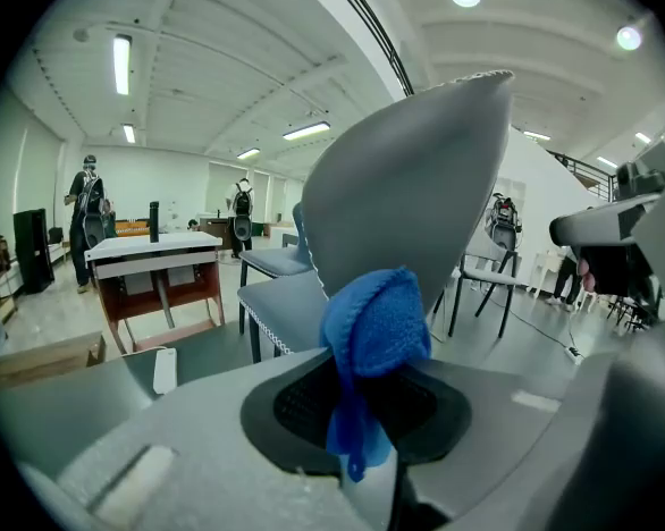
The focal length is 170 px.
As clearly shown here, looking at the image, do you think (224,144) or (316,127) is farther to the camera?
(224,144)

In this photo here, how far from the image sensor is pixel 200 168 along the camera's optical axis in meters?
4.335

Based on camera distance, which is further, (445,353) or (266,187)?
(266,187)

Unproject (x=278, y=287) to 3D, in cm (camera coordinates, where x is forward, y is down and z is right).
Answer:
(47.3, 6.2, -15.2)

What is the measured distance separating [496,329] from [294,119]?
444.0 cm

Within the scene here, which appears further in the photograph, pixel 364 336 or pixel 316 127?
pixel 316 127

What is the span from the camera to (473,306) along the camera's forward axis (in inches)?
55.93

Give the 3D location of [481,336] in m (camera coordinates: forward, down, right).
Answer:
(0.924, 0.518, 1.064)

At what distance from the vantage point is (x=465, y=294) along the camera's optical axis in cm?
177.9

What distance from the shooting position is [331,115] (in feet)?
8.424

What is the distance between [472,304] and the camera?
1.479 meters

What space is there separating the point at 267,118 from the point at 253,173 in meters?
2.687

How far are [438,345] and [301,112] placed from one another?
393.4 centimetres

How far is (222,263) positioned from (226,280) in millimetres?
926

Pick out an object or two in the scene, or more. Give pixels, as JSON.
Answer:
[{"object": "walls", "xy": [32, 167]}, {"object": "white-topped desk", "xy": [152, 251]}]

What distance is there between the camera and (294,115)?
8.679 ft

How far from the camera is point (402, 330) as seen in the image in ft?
0.257

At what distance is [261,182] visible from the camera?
529.5 centimetres
